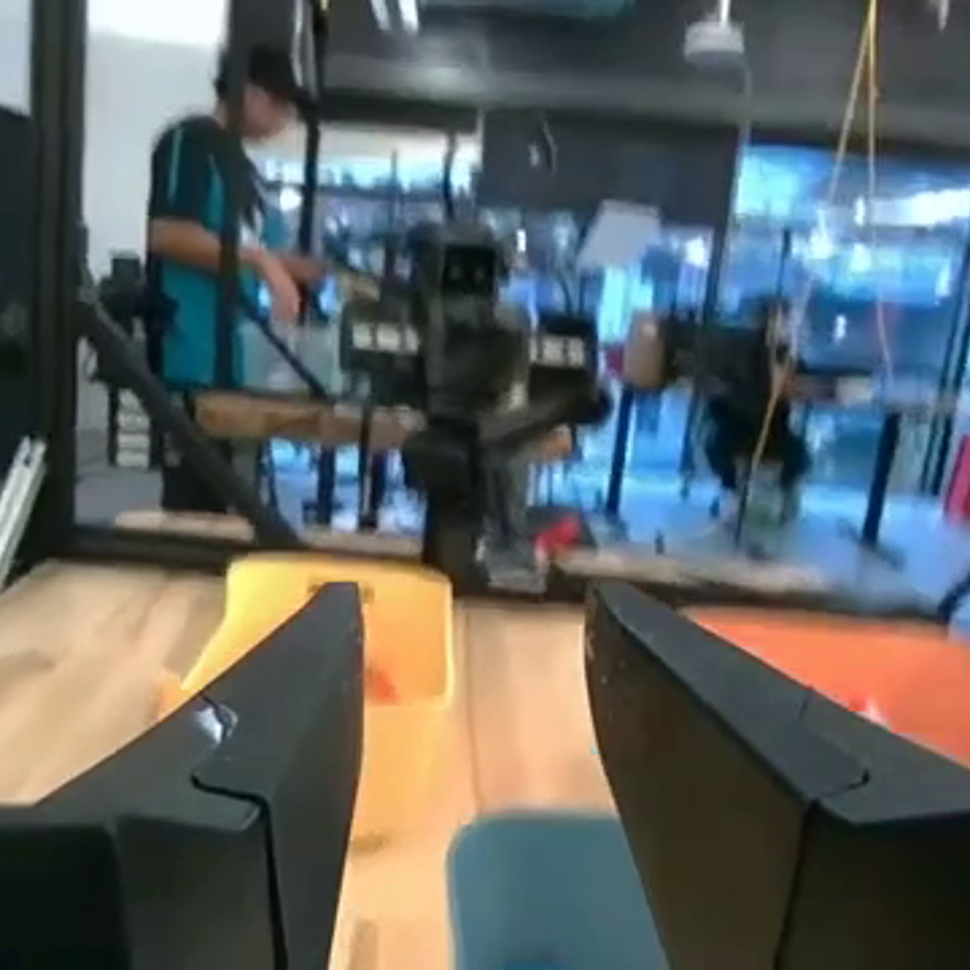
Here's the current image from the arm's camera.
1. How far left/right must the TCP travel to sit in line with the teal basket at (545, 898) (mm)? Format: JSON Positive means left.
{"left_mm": -37}
